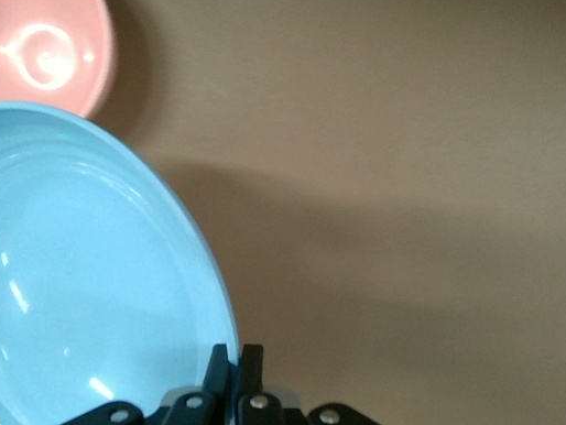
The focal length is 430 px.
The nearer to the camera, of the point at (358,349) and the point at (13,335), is the point at (13,335).
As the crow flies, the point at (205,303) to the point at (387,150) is 22 centimetres.
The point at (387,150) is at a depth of 31 centimetres.
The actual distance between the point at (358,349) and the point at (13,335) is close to 25 centimetres.
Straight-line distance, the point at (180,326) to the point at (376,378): 25 centimetres.
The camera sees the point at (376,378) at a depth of 34 centimetres.
